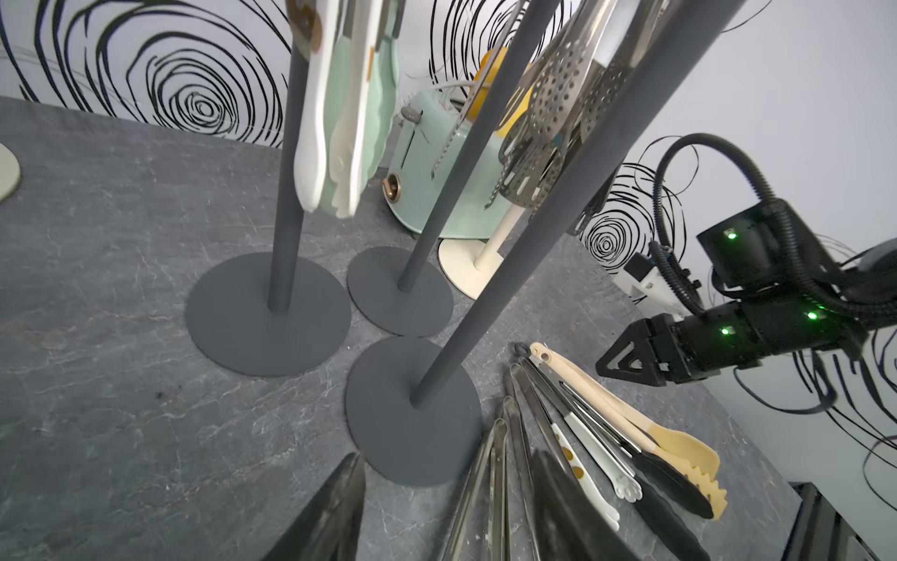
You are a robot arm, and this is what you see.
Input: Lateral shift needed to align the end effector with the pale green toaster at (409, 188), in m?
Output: For the pale green toaster at (409, 188): 0.050 meters to the left.
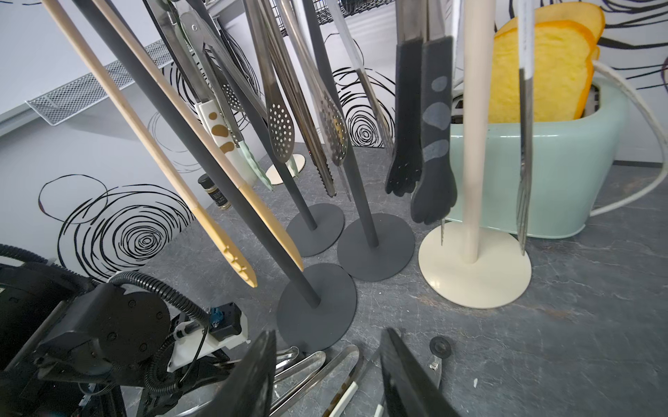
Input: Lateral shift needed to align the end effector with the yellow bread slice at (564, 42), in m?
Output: For the yellow bread slice at (564, 42): 0.229 meters to the right.
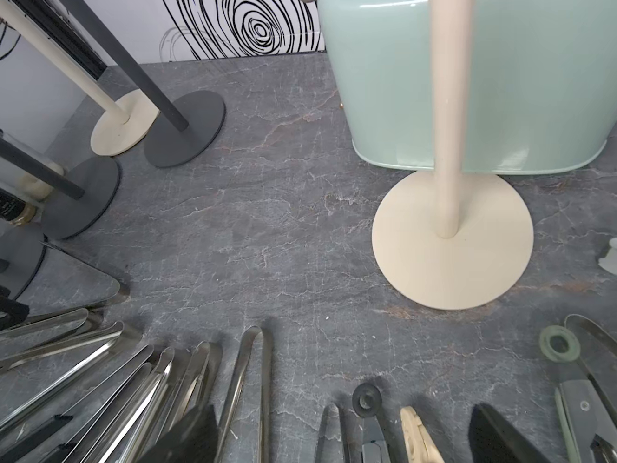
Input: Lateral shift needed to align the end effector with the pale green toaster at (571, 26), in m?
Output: For the pale green toaster at (571, 26): 0.128 meters to the right.
